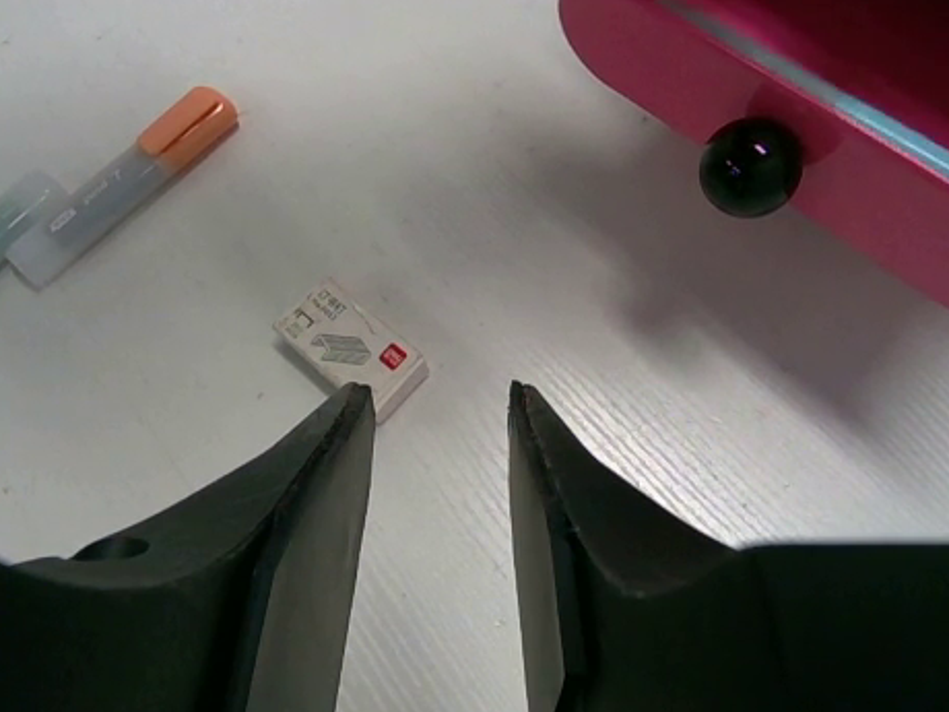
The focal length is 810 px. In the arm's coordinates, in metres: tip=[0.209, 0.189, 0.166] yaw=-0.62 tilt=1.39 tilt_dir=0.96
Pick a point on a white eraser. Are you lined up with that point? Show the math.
White eraser: at (353, 347)
Spot straight below the gripper: (480, 569)
Gap right in the image ~ -0.047 m
Gap up in the image ~ 0.078 m
Image right, in the arm's axes = (cos(yaw), sin(yaw)) = (cos(-0.62), sin(-0.62)) = (0.814, -0.581)
Image up, in the arm's axes = (-sin(yaw), cos(yaw)) = (0.581, 0.814)
Move = gap right * image right + gap up * image up = -0.047 * (0.814, -0.581) + 0.078 * (0.581, 0.814) = (0.007, 0.091) m
New position = tip + move = (0.209, 0.189) + (0.007, 0.091) = (0.216, 0.280) m
Distance to move = sqrt(0.007**2 + 0.091**2) = 0.091 m
Lined up (within 0.02 m)? 0.091 >= 0.02, so no
